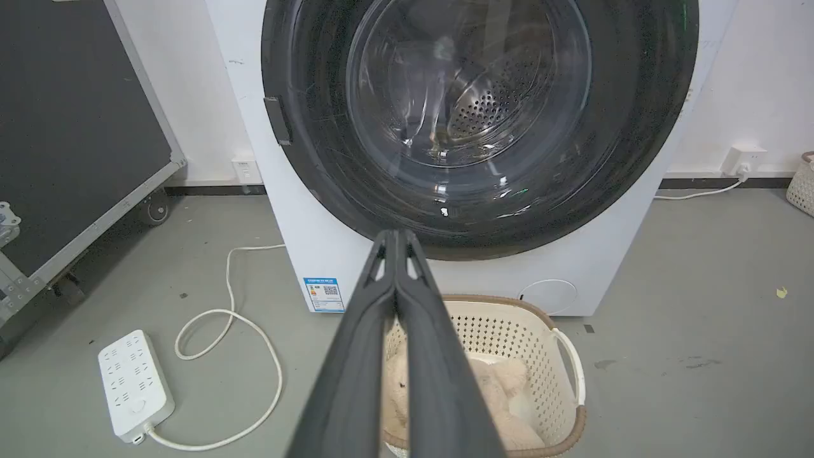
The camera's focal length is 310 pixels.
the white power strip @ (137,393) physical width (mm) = 108
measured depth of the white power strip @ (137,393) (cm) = 56.9
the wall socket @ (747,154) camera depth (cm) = 91.3
